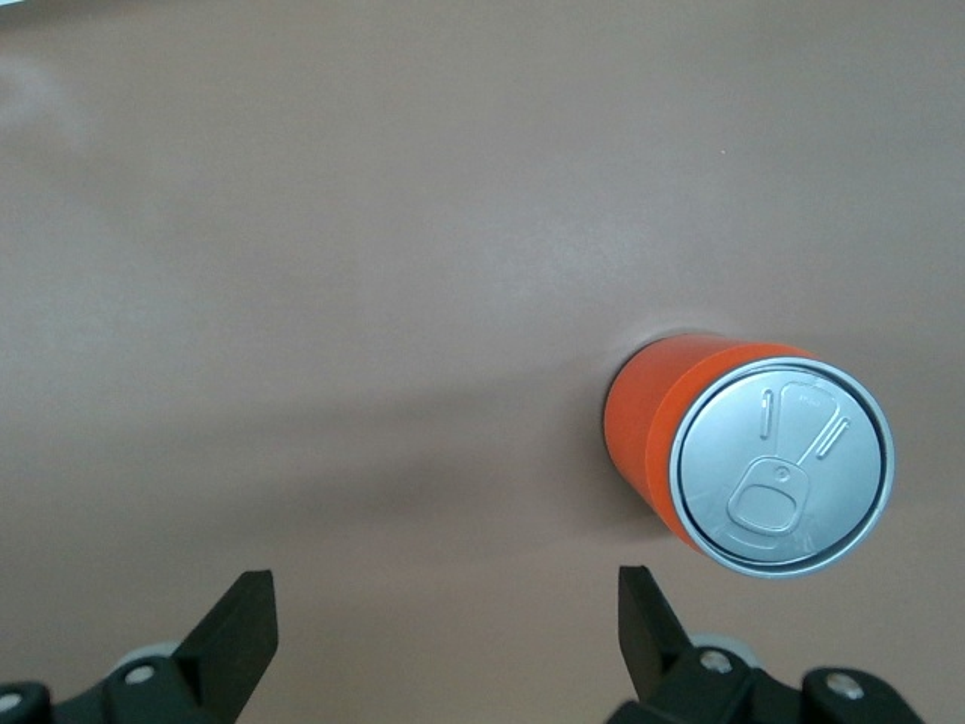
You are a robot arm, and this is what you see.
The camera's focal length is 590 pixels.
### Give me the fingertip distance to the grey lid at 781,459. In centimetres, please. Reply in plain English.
Straight-line range from the fingertips to the grey lid at 781,459: 34.2 cm.

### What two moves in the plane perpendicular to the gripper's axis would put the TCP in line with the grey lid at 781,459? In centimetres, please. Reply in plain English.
The sideways and vertical offset from the gripper's axis to the grey lid at 781,459 is 22.8 cm right and 3.9 cm down.

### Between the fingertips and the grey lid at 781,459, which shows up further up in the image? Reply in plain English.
The grey lid at 781,459 is further up in the image.

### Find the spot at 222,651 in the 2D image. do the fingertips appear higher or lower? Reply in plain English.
The fingertips are higher in the 2D image.

